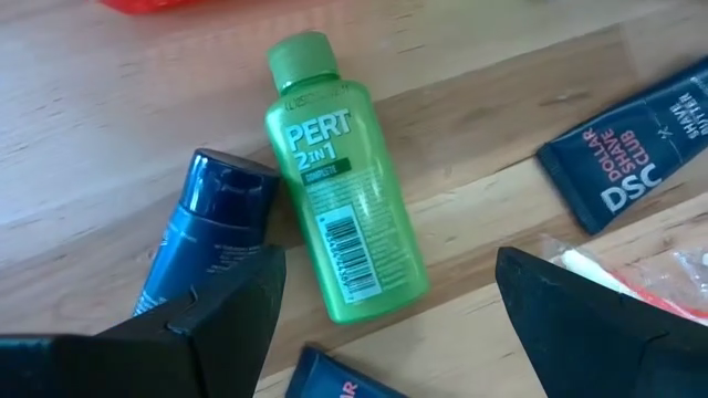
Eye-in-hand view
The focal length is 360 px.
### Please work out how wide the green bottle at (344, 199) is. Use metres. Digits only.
0.035

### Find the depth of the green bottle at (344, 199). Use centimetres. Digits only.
11.4

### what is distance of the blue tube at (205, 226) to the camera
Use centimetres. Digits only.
10.7

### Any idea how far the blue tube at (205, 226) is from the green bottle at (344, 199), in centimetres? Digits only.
4.3

